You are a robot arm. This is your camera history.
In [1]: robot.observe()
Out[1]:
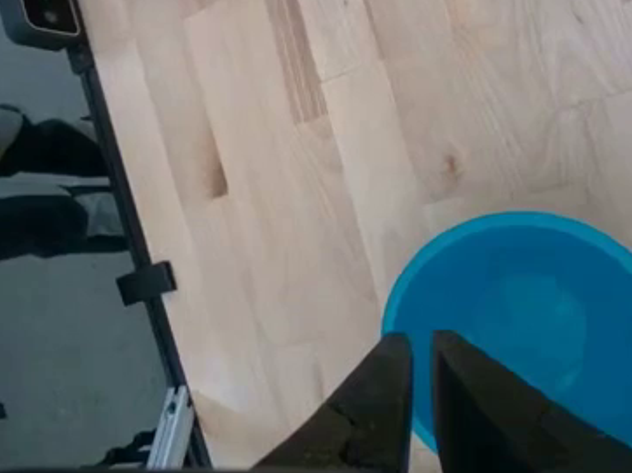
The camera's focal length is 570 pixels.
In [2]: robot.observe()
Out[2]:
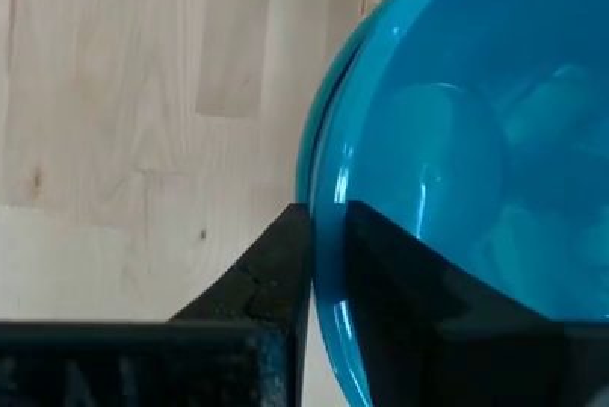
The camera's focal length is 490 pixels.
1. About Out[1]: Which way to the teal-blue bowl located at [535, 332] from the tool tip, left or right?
Right
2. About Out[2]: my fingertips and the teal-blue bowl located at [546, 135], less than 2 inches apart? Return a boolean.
False
